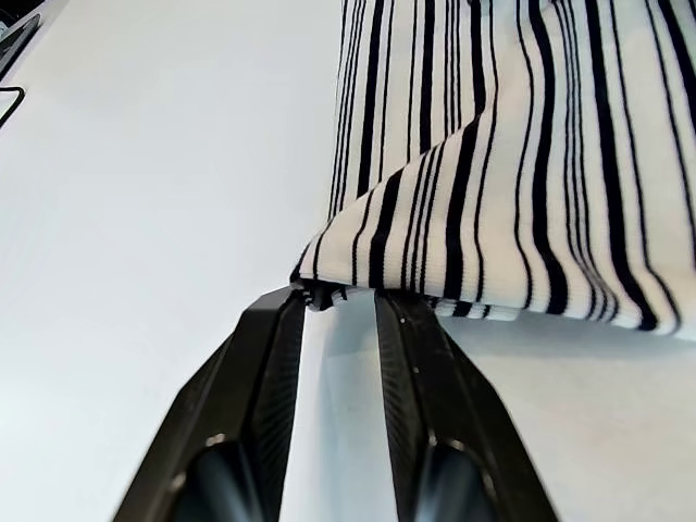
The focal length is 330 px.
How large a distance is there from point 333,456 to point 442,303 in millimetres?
57

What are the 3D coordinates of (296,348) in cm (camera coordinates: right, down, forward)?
(-1.3, 1.7, 7.9)

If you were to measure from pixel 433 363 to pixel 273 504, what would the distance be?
0.042 metres

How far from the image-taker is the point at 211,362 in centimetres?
6.3

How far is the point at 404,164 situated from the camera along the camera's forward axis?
121mm

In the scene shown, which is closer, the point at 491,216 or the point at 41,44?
the point at 491,216

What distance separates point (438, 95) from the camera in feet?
0.435

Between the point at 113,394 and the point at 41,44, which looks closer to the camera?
the point at 113,394

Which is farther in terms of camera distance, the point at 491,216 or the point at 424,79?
the point at 424,79

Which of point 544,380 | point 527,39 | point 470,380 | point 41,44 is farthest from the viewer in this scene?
point 41,44

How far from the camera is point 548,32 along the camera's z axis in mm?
126

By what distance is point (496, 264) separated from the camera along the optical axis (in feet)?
0.281

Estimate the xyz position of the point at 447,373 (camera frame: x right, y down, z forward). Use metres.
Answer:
(0.018, 0.018, 0.061)

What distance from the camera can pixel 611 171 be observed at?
9.7 centimetres

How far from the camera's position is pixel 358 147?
0.134 meters

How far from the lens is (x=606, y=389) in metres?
0.087

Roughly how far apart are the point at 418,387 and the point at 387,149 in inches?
3.87

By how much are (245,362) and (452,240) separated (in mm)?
62

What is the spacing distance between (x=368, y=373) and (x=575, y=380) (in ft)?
0.186

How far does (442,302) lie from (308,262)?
3.8cm

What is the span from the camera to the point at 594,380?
0.088 metres

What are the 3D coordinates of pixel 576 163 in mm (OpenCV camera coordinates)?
(68, -35, 100)

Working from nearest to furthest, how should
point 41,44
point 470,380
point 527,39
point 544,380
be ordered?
point 470,380 → point 544,380 → point 527,39 → point 41,44
